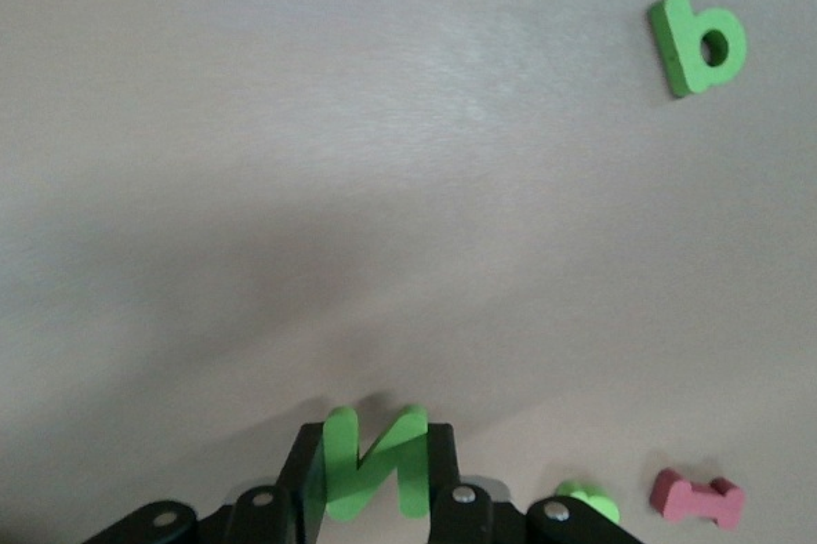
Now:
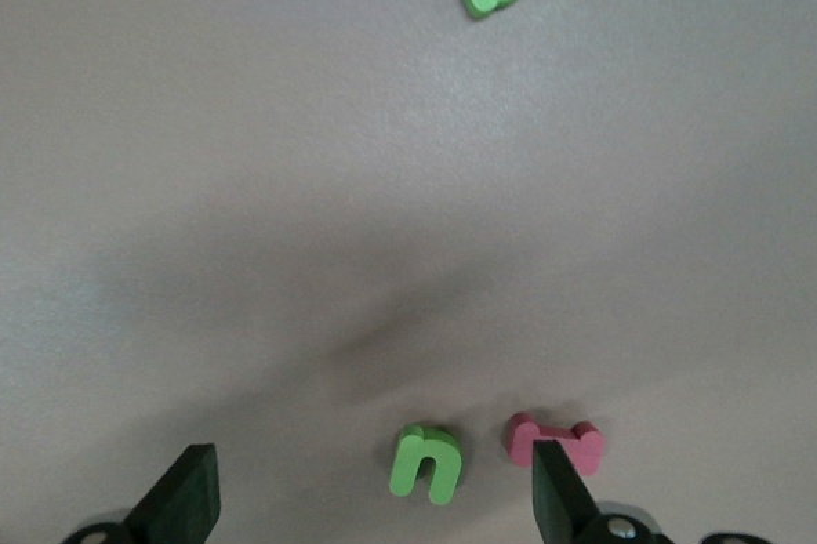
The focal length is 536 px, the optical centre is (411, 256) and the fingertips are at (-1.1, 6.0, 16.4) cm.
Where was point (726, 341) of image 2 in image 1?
out of view
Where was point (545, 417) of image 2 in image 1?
[690, 473]
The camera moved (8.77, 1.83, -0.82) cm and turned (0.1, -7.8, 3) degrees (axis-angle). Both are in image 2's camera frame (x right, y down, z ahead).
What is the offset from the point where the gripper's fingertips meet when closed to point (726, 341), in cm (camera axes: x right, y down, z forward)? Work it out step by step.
Match in image 1: out of view, so can't triangulate
Estimated depth ≈ 19.2 cm
Right of the camera = (x − centre x) × depth / focal length = (726 − 411) × 19.2 / 536 = 11.3 cm
Down from the camera = (y − centre y) × depth / focal length = (341 − 256) × 19.2 / 536 = 3.0 cm
From the fingertips = (right, down, depth) − fingertips = (11.3, 3.0, 19.2) − (-1.1, 6.0, 16.4) = (12.4, -3.0, 2.8) cm
Between the fingers? no
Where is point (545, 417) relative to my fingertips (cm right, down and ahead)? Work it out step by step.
Match in image 1: (690, 473)
Lens distortion: small
Without the rotation = (690, 473) rotated by (-0.1, 7.8, -3) degrees = (803, 475)
Shift in x = 803 − 545 = 258 px
Pixels from centre = 803 − 411 = 392 px
Depth = (focal length × move right − pixels from centre × move ahead) / shift = (536 × 8.77 − 392 × (-0.82)) / 258 = (4700.72 − (-321.44)) / 258 = 5022.16 / 258 = 19.5 cm
Right of the camera = (x − centre x) × depth / focal length = (545 − 411) × 19.5 / 536 = 4.9 cm
Down from the camera = (y − centre y) × depth / focal length = (417 − 256) × 19.5 / 536 = 5.9 cm
From the fingertips = (right, down, depth) − fingertips = (4.9, 5.9, 19.5) − (-1.1, 6.0, 16.4) = (6.0, -0.1, 3.1) cm
Between the fingers? no
